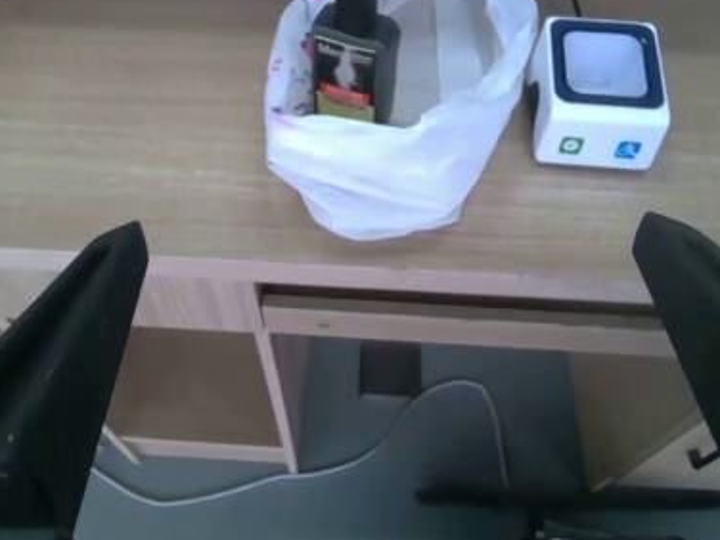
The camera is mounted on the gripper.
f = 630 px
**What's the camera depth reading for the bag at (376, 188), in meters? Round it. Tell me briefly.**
The depth is 0.45m.

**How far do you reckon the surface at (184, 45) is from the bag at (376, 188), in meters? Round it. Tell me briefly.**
Estimated: 0.29m.

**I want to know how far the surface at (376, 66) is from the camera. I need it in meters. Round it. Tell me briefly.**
Close to 0.48m.

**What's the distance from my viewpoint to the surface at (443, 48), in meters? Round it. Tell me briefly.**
About 0.61m.

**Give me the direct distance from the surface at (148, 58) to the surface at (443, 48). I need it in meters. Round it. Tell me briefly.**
~0.28m

